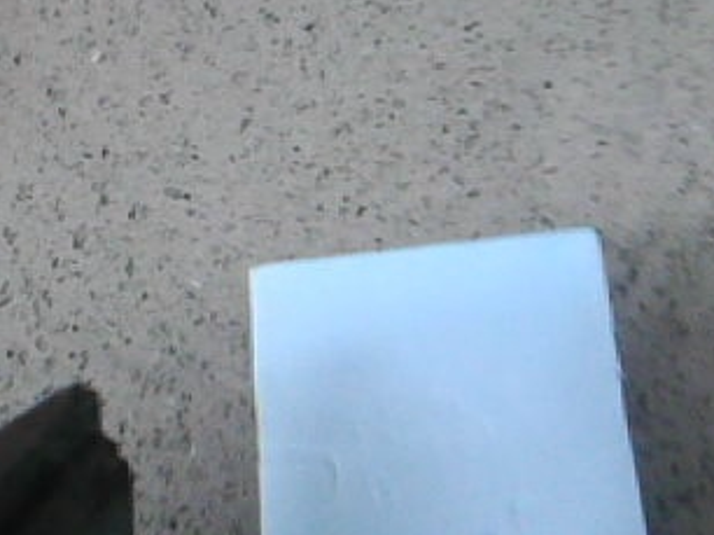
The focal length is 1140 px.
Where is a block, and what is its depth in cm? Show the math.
Location: (449, 484)
Edges: (261, 467), (627, 424)
Size in pixels = sqrt((627 - 261)^2 + (467 - 424)^2) = 369 px
Real size: about 5.8 cm
Distance = focal length * real size / size in pixels = 1140 * 5.8 / 369 = 17.9 cm
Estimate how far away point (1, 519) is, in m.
0.084
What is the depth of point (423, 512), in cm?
17.6
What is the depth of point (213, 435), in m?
0.241
